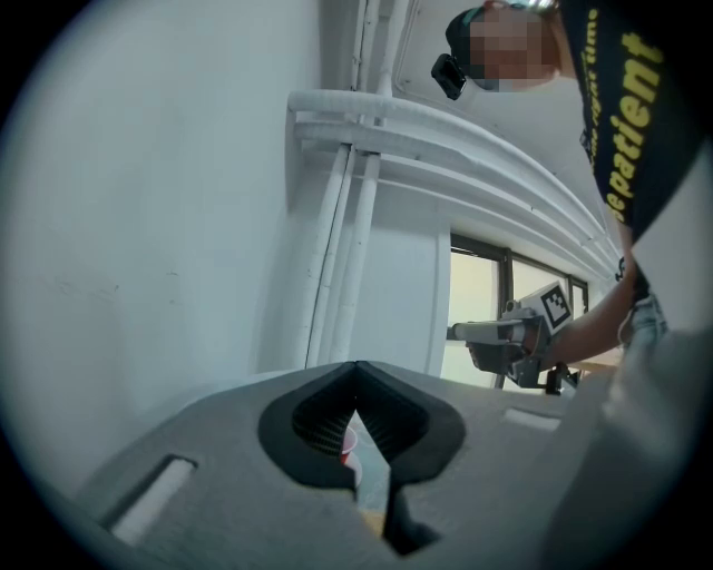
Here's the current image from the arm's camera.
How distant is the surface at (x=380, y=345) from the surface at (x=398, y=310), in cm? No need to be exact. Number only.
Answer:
25
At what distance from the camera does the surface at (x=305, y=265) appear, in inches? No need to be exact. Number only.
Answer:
40
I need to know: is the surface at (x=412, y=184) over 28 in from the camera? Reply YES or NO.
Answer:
YES
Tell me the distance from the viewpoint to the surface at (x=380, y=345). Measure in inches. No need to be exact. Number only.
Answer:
38
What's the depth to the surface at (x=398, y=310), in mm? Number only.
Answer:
1017
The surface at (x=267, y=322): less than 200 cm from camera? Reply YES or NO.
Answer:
YES
